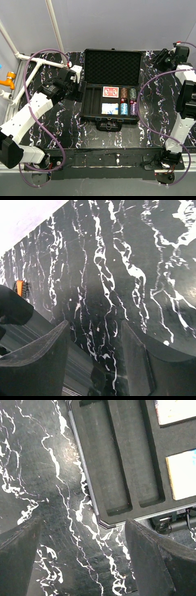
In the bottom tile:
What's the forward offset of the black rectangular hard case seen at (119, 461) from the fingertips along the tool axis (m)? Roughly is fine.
That'd be 0.14 m.
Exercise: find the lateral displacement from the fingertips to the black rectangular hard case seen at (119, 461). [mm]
Close to 56 mm to the right.
